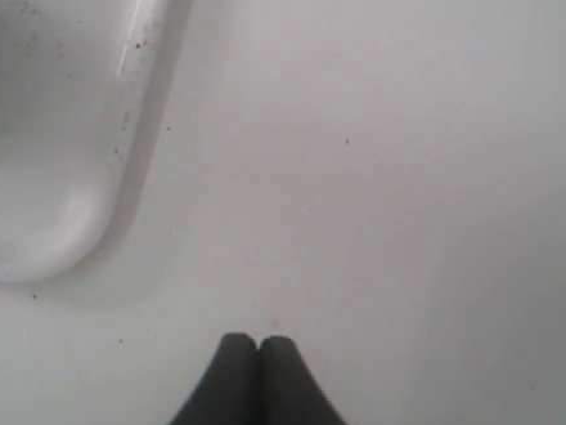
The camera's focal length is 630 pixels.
Aligning the TCP with the tray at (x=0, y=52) requires a shift to the left.
To be level with the tray, the gripper must still advance 0.15 m.
